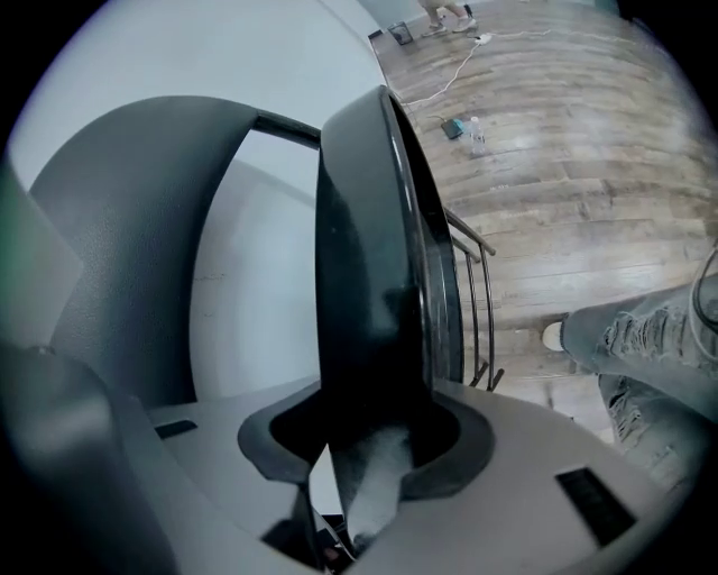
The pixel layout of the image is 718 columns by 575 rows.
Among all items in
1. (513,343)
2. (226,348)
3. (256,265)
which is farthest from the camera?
(513,343)

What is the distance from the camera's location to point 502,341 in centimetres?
53.3

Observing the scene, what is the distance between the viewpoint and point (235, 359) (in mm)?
156

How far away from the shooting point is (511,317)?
52.2cm

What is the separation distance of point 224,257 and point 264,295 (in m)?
0.064

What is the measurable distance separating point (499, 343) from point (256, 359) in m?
0.770

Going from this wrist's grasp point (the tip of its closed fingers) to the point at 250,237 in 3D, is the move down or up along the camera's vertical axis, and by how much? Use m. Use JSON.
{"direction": "up", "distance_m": 0.115}

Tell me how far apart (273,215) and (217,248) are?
8.5cm

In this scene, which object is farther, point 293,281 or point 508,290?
point 508,290

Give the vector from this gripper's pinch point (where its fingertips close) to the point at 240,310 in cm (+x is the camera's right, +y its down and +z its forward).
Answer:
(-12.9, -2.8, 6.1)

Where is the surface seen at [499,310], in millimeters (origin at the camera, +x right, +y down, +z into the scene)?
(542, 85, 552)

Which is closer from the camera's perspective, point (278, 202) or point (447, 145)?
point (278, 202)

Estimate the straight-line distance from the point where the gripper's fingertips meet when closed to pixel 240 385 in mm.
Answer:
152

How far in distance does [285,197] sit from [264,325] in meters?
0.179

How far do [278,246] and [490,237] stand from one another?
0.754 metres

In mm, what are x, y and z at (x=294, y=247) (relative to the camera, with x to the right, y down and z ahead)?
(-93, -58, 225)

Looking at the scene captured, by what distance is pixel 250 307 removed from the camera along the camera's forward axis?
17.6cm

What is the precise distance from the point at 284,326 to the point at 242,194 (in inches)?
6.96

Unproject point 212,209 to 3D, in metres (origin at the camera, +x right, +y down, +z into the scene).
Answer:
(-0.170, -0.091, 0.147)

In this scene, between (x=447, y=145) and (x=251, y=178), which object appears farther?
(x=447, y=145)

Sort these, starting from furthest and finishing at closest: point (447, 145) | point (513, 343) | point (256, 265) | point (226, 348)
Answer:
point (447, 145) → point (513, 343) → point (256, 265) → point (226, 348)

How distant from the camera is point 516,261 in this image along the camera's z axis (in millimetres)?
515

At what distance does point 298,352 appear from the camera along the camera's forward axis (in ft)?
0.707

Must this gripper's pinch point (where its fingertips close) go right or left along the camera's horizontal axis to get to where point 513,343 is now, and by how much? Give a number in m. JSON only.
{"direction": "right", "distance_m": 0.591}

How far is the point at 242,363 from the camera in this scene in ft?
0.530

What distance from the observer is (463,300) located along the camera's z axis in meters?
0.647

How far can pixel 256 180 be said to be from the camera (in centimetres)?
18.4
